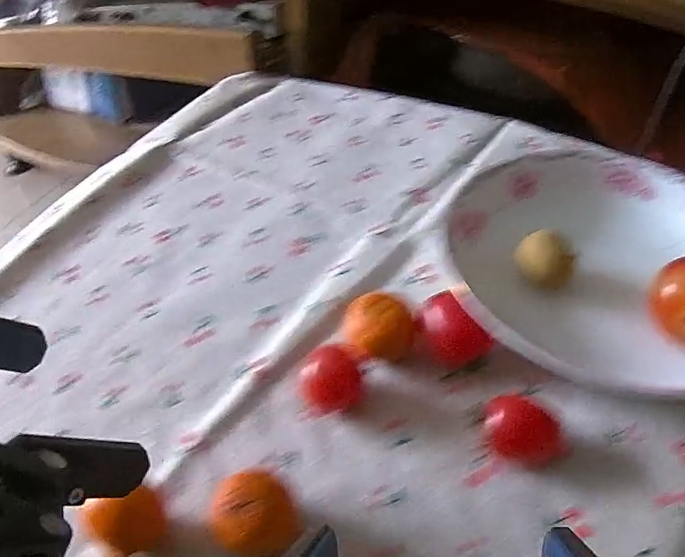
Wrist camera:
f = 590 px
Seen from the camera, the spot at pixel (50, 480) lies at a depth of fifteen centimetres.
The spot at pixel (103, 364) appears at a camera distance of twenty-eight centimetres.
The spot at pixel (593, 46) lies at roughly forty-seven centimetres from the camera.
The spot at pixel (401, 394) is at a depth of twenty-five centimetres.
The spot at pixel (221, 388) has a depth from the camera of twenty-six centimetres.
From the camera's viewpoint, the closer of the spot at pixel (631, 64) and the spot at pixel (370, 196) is the spot at pixel (370, 196).
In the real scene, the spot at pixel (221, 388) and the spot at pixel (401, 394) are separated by eight centimetres, point to point.
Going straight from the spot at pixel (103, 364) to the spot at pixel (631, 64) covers forty-nine centimetres.
